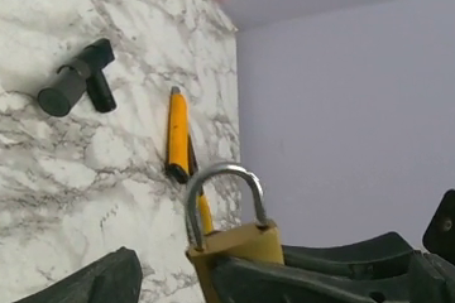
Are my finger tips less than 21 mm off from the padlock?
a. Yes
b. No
b

